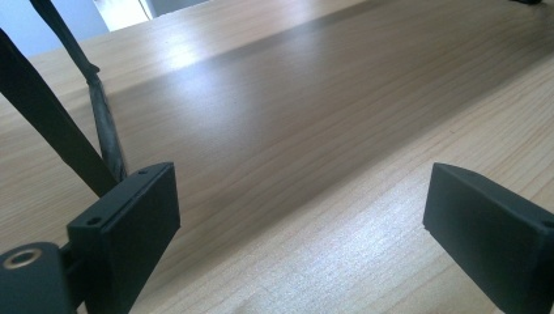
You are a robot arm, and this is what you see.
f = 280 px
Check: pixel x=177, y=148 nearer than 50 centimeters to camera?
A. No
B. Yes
B. Yes
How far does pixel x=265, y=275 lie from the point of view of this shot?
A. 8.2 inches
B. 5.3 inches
B. 5.3 inches
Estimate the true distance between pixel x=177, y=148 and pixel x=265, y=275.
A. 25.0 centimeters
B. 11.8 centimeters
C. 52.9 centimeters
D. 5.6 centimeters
B. 11.8 centimeters
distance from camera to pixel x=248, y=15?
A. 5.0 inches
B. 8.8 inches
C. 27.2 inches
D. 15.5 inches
D. 15.5 inches
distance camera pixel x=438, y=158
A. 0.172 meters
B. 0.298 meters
A. 0.172 meters
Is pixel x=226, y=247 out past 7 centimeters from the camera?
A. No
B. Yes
B. Yes
